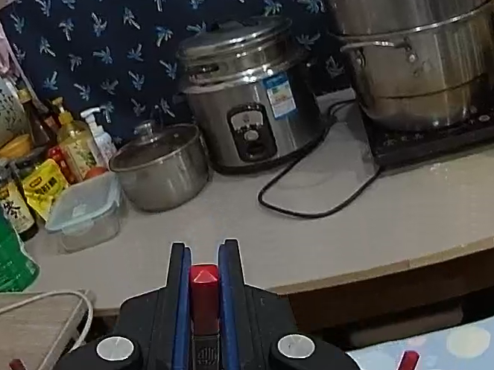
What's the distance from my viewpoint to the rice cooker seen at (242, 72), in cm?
80.1 cm
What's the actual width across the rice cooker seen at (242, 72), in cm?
22.5 cm
